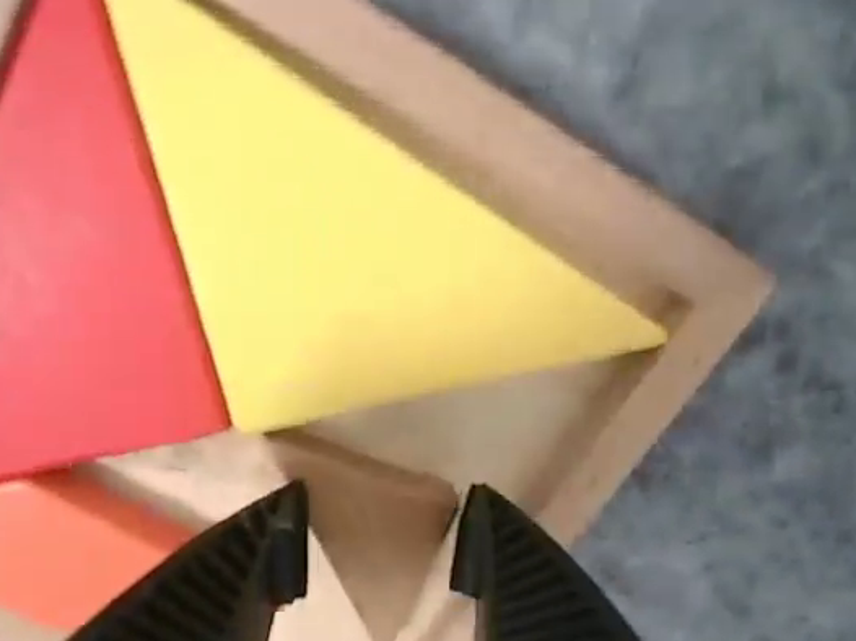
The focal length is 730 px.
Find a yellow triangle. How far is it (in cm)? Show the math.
Position in the image: (357, 283)
Edge pixels: (227, 397), (399, 150)
Size in pixels = sqrt((399 - 227)**2 + (397 - 150)**2) = 301 px
True size ~ 4.7 cm
Depth = focal length * true size / size in pixels = 730 * 4.7 / 301 = 11.4 cm
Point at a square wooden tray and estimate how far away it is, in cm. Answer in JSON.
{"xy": [552, 438], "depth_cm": 12.8}
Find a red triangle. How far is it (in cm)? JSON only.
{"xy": [49, 348], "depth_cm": 11.5}
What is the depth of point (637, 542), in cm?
13.5
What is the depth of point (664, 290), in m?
0.113
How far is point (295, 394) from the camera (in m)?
0.119
